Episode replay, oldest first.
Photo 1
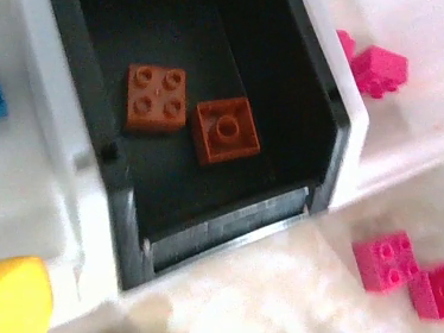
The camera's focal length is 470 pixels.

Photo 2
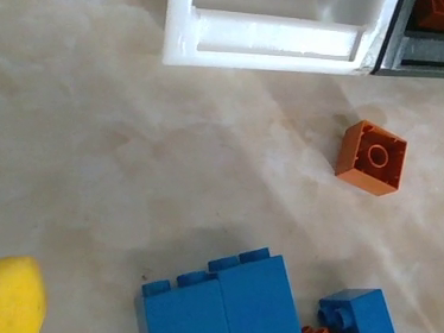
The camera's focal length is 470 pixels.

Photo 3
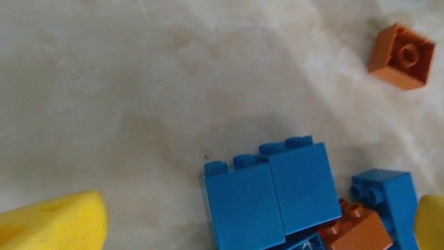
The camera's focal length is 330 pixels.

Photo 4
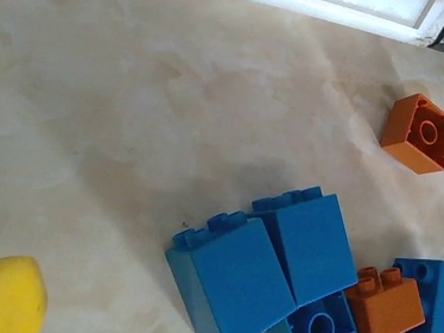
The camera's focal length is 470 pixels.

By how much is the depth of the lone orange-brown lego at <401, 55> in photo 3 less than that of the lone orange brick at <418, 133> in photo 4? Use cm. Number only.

4.8

